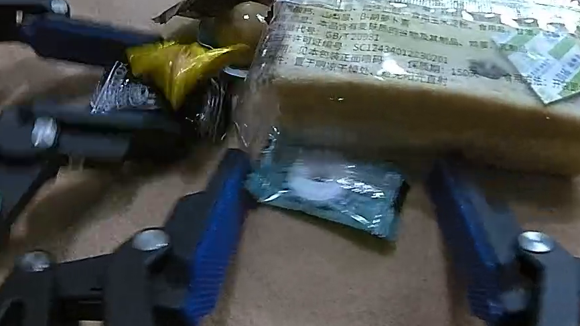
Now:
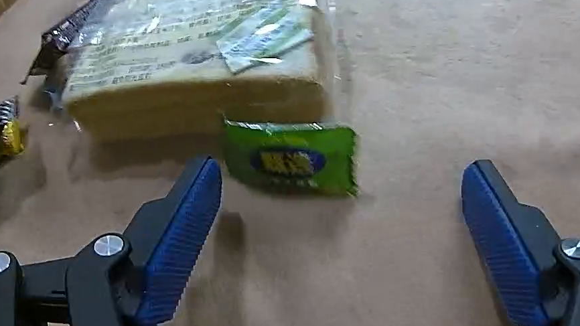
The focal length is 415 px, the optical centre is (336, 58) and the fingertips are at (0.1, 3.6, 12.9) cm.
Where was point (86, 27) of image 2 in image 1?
out of view
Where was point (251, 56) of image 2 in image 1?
[559, 89]
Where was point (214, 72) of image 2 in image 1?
[521, 97]
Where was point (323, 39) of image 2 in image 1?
out of view
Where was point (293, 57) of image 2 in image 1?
out of view
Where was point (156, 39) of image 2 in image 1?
[435, 32]
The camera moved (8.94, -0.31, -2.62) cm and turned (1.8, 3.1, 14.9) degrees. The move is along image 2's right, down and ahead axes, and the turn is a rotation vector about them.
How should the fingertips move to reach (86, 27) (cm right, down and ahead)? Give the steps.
Match in image 1: out of view, so can't triangulate
Estimated depth ~ 16.4 cm
Right of the camera ~ -11.4 cm
Down from the camera ~ -1.4 cm
Offset = (right, down, depth) - fingertips = (-11.4, -1.4, 16.4) - (0.1, 3.6, 12.9) = (-11.5, -5.0, 3.5) cm
Between the fingers? no
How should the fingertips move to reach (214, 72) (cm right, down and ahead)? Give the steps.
Match in image 1: (521, 97)
Lens distortion: large, but it mostly cancels out here
With the camera's turn undone = (521, 97) rotated by (-1.8, -3.1, -14.9) degrees = (501, 64)
Disparity in x = 501 - 214 = 287 px
Pixels from centre = 501 - 336 = 165 px
Depth = (focal length * move right - pixels from centre * move ahead) / disparity = (415 * 8.94 - 165 * (-2.62)) / 287 = (3710.1 - (-432.3)) / 287 = 4142.4 / 287 = 14.4 cm
Right of the camera ~ -4.4 cm
Down from the camera ~ 0.5 cm
Offset = (right, down, depth) - fingertips = (-4.4, 0.5, 14.4) - (0.1, 3.6, 12.9) = (-4.5, -3.1, 1.5) cm
Between the fingers? no
